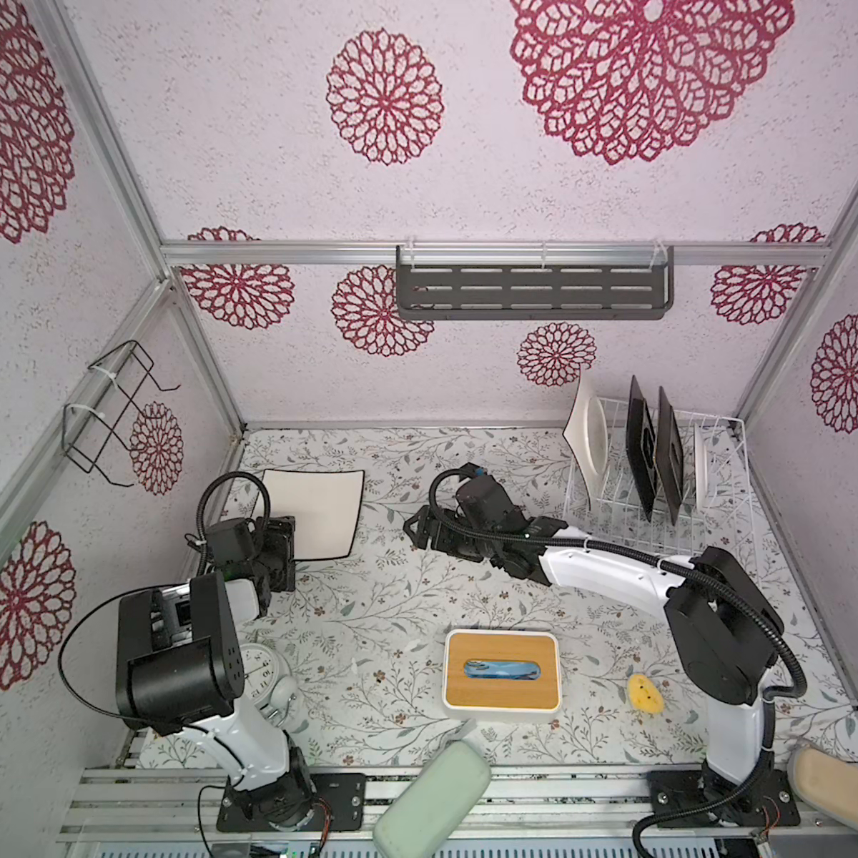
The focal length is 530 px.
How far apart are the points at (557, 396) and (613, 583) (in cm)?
72.0
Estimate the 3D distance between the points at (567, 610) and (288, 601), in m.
0.501
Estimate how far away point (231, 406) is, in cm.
120.5
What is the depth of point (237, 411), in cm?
123.0
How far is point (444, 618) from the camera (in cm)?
93.7
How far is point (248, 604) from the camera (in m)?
0.700
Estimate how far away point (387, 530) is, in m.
1.058
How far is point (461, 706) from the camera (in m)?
0.788
